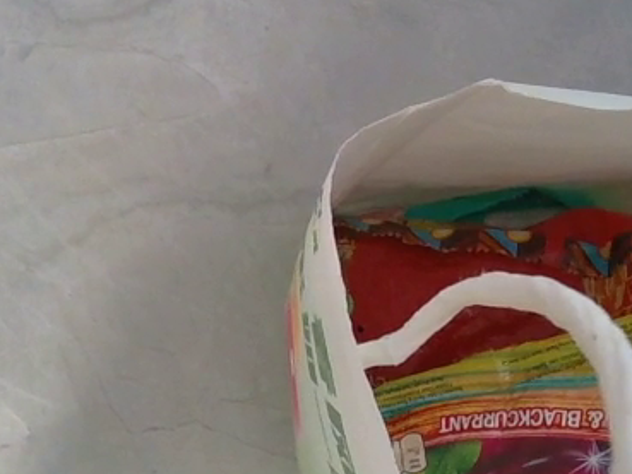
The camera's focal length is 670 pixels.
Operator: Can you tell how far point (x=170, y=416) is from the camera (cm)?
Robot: 34.8 centimeters.
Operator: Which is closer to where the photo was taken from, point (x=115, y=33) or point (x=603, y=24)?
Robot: Point (x=115, y=33).
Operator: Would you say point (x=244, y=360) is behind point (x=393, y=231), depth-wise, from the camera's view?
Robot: Yes.
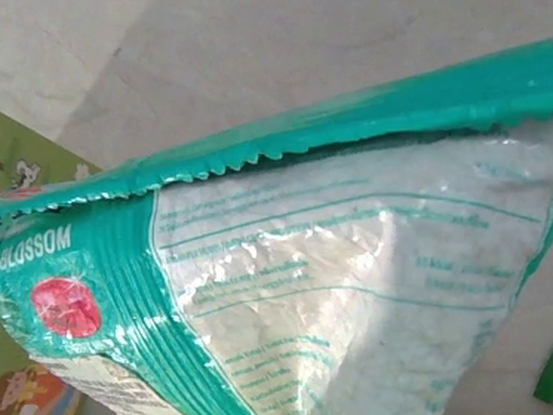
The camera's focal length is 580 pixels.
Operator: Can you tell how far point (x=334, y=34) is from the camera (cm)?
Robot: 43.8 centimeters.
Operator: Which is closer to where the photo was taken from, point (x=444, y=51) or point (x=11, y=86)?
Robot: Point (x=444, y=51).
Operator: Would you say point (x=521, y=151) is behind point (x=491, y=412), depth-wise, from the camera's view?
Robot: No.
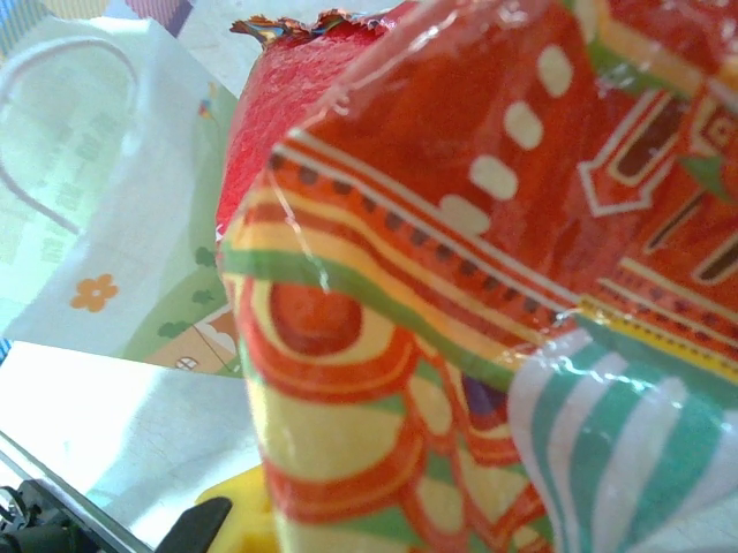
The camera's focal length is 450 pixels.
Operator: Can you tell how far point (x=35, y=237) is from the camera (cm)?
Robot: 34.1 centimeters.
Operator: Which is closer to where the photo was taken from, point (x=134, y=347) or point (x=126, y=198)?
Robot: Point (x=126, y=198).
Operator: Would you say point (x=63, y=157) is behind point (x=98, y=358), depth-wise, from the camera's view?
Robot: No.
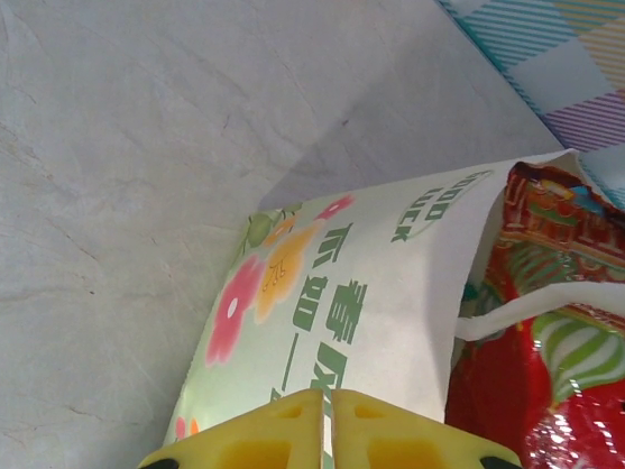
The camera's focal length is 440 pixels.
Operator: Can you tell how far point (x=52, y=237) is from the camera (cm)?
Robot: 29.1 centimeters.
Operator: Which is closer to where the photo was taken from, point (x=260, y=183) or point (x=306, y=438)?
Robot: Point (x=306, y=438).
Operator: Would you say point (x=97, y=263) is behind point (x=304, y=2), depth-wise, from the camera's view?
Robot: No.
